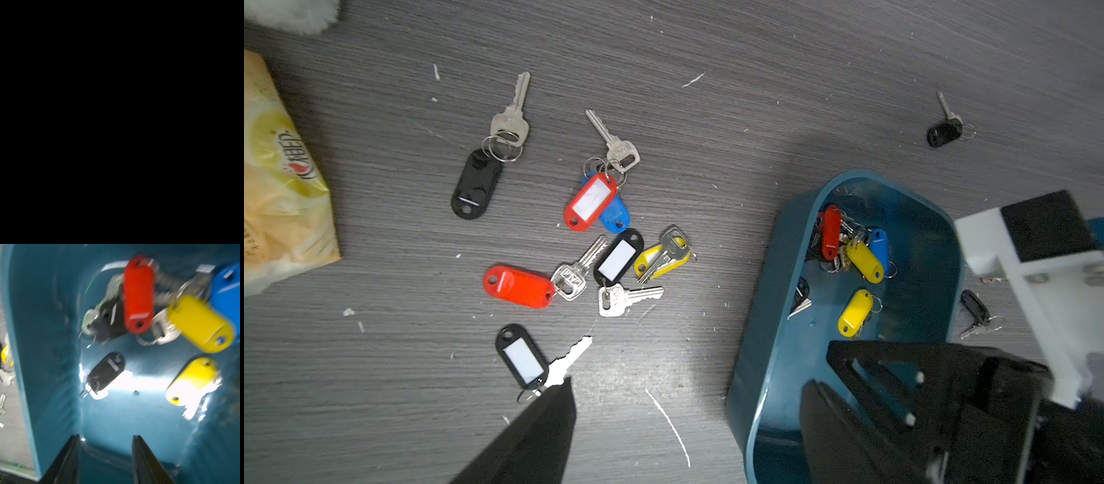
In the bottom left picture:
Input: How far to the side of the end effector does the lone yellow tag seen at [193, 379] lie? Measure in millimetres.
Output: 73 mm right
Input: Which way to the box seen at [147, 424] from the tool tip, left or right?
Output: right
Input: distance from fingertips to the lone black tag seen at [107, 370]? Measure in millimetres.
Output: about 64 mm
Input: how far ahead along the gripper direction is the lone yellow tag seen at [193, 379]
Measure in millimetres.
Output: about 39 mm
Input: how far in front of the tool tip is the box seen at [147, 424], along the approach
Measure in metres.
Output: about 0.048 m
